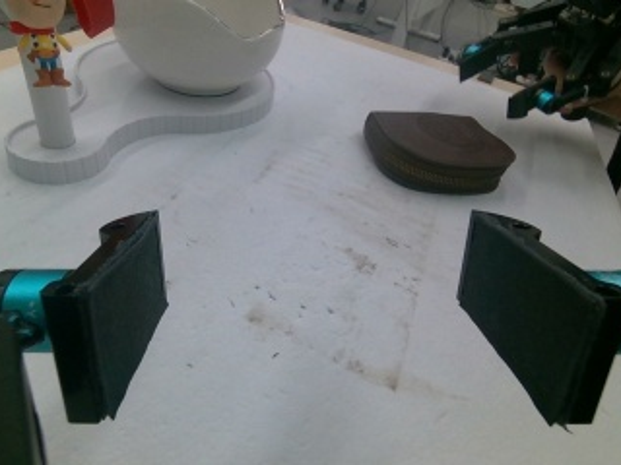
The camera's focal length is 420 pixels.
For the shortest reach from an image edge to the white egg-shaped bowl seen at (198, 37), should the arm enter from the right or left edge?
left
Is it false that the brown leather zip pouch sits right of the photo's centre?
no
